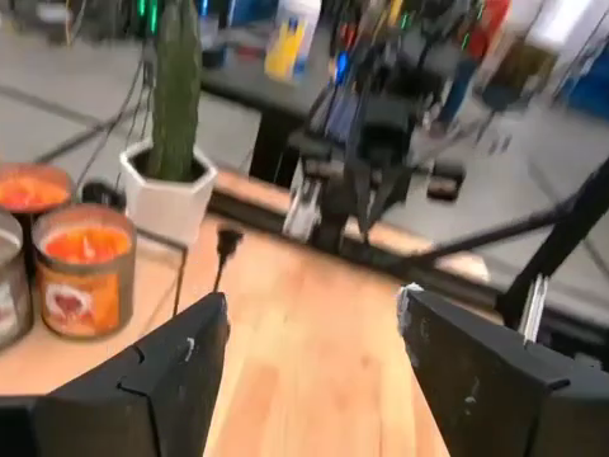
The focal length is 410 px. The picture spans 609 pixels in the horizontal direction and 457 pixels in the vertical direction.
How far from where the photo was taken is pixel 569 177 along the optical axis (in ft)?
13.408

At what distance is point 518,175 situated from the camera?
3953 millimetres

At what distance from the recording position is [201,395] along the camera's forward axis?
8.1 centimetres

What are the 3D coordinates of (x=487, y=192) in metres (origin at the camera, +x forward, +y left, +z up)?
(3.362, -1.439, 0.285)

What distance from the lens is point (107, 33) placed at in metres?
4.079

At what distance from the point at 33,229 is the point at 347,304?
0.503 metres

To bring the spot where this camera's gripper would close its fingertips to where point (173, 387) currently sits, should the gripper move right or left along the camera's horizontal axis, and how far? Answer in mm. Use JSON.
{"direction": "left", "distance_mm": 23}

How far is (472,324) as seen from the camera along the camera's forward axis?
0.085 metres

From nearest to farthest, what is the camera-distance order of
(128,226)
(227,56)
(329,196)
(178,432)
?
1. (178,432)
2. (128,226)
3. (329,196)
4. (227,56)

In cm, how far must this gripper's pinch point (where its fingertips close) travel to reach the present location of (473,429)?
4.7

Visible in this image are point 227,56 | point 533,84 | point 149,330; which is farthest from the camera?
point 533,84

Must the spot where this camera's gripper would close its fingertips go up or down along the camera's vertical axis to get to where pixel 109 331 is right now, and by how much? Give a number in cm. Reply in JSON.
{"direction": "down", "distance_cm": 6.8}

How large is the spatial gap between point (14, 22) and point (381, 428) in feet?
15.533

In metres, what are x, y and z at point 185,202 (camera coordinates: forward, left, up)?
(0.598, 0.176, 0.038)

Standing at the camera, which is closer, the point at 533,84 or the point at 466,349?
the point at 466,349

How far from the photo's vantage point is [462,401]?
0.080 meters

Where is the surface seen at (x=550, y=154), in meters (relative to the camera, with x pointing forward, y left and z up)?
(4.413, -2.511, 0.762)

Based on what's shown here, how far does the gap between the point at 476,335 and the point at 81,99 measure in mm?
3427

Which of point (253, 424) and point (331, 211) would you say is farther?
point (331, 211)

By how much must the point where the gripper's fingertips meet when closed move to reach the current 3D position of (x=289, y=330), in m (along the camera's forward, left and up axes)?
(0.499, 0.024, -0.131)

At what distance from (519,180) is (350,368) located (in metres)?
3.784

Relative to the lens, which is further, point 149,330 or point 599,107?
point 599,107

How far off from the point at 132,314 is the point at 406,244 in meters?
0.648

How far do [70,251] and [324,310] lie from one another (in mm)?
432

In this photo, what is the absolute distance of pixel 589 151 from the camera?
461.8 cm

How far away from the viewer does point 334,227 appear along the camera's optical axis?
0.788 m

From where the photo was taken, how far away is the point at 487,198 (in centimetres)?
325.8
